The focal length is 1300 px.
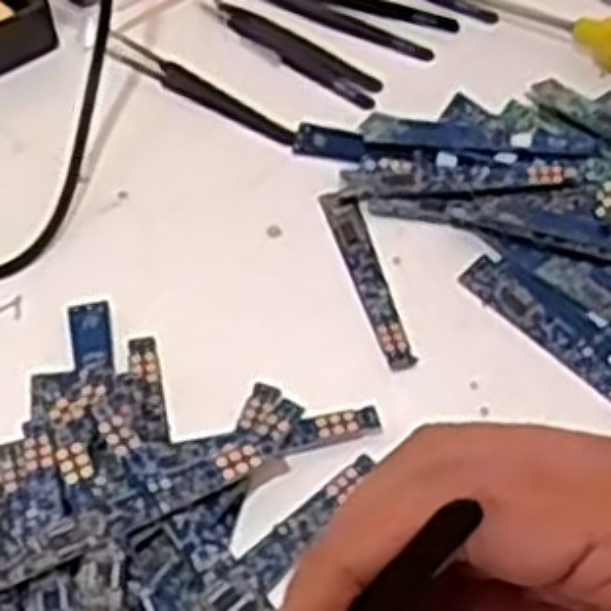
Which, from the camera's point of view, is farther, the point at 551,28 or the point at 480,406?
the point at 551,28

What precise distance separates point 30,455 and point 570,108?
0.934ft

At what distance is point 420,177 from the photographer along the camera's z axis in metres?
0.543

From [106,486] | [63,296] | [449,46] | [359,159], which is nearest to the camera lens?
[106,486]

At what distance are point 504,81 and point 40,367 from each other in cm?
25.3

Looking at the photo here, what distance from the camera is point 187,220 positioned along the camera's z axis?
534mm

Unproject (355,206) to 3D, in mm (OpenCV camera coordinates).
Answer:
(21, -41, 537)

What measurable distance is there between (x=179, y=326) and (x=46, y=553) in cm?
11.7

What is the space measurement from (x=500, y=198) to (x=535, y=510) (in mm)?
323

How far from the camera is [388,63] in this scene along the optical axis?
607 millimetres

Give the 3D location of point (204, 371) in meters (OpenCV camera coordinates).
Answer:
(-0.036, 0.024, 0.477)

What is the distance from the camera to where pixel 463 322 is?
1.618 ft

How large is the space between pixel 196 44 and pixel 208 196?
0.105m

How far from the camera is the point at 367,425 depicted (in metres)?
0.456

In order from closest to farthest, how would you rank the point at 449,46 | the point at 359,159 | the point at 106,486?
the point at 106,486 → the point at 359,159 → the point at 449,46

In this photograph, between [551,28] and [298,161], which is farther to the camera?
[551,28]

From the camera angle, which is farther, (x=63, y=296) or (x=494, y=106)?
(x=494, y=106)

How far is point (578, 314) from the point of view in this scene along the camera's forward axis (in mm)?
489

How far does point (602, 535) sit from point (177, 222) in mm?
343

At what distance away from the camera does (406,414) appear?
0.461 metres

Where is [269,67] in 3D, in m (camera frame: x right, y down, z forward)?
(-0.016, -0.110, 0.601)

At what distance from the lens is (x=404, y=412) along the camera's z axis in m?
0.461

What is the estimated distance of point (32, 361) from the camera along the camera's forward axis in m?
0.480
